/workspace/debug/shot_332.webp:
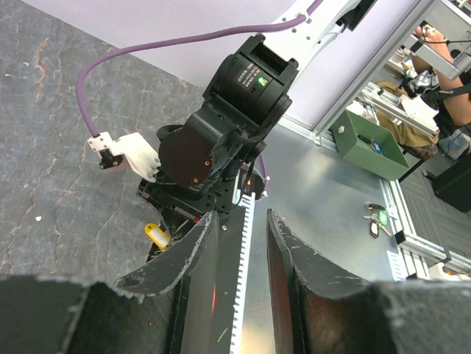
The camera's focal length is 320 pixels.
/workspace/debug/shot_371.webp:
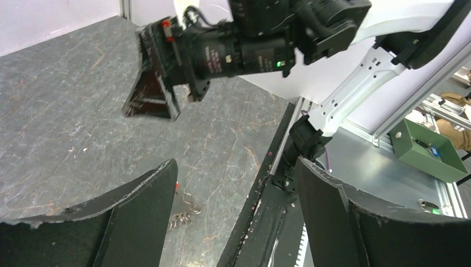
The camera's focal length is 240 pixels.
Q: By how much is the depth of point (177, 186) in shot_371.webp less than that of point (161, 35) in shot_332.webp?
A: 245 mm
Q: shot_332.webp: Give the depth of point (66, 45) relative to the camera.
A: 662 mm
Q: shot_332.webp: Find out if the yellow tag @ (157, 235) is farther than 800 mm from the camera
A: no
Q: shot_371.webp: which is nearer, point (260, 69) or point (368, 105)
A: point (260, 69)
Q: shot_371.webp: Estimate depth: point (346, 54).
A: 719 mm
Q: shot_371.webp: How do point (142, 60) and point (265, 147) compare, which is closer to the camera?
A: point (142, 60)
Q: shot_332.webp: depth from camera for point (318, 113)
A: 869 mm
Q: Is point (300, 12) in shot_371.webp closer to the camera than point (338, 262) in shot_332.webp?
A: yes
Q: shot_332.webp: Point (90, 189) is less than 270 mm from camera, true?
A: no
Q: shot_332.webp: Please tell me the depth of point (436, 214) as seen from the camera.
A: 2680 mm
